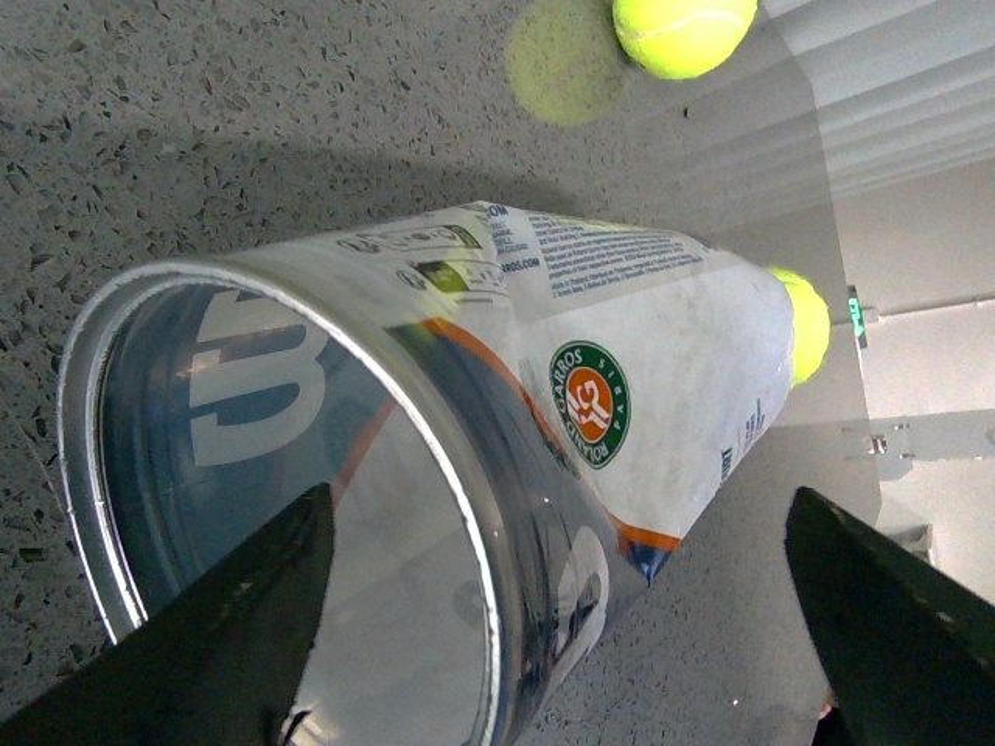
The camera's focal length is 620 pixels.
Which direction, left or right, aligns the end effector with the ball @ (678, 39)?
I'm going with right.
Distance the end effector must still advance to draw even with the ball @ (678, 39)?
0.250 metres more.
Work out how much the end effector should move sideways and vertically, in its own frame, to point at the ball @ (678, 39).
The gripper should go 0.076 metres right and 0.064 metres up.
